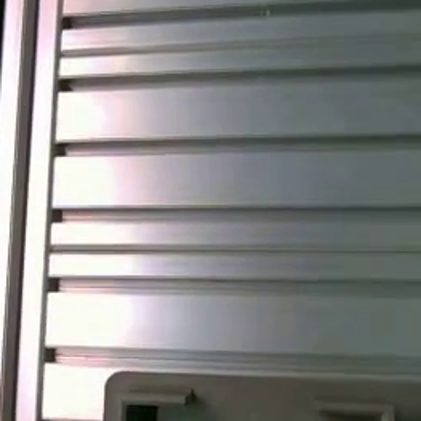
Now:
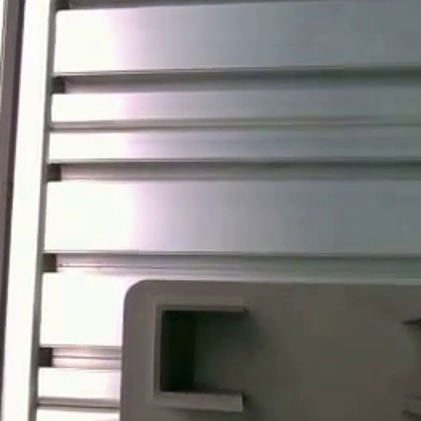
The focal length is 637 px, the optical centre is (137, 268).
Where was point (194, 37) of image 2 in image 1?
[159, 182]
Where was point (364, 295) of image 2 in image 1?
[285, 386]
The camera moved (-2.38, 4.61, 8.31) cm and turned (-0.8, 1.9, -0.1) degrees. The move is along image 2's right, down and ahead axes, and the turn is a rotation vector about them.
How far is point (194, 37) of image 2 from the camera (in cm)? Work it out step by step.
Match in image 1: (159, 182)
Lens distortion: small
Corrected for the turn = (159, 182) rotated by (0.8, -1.9, 0.1) degrees = (138, 173)
Shift in y = 173 - 37 = 136 px
Pixels from centre = 173 - 268 = -95 px
Depth = (focal length * move down - pixels from centre * move ahead) / shift = (637 * 4.61 - (-95) * 8.31) / 136 = (2936.57 - (-789.45)) / 136 = 3726.02 / 136 = 27.4 cm
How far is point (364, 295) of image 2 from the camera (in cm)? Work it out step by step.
Match in image 1: (285, 386)
Lens distortion: small
Corrected for the turn = (285, 386) rotated by (0.8, -1.9, 0.1) degrees = (262, 376)
Shift in x = 262 - 364 = -102 px
Pixels from centre = 262 - 137 = 125 px
Depth = (focal length * move right - pixels from centre * move ahead) / shift = (637 * (-2.38) - 125 * 8.31) / (-102) = (-1516.06 - 1038.75) / (-102) = -2554.81 / (-102) = 25.0 cm
